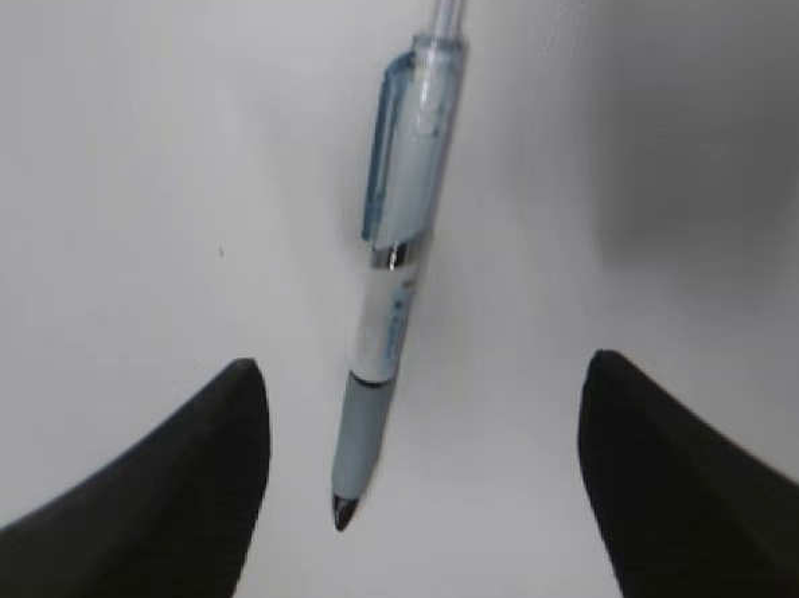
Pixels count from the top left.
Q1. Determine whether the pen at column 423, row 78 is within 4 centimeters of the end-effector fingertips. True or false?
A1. false

